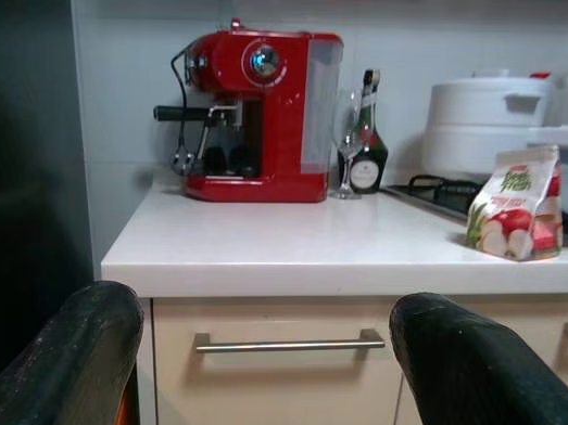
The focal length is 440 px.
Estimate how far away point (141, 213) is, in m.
0.666
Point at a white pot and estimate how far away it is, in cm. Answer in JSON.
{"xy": [500, 102], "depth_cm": 73.4}
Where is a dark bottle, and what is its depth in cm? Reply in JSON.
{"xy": [369, 162], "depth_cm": 86.7}
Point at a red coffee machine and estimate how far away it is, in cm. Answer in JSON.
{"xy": [270, 81], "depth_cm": 70.9}
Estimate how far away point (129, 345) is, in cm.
9.4
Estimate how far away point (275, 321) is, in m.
0.463
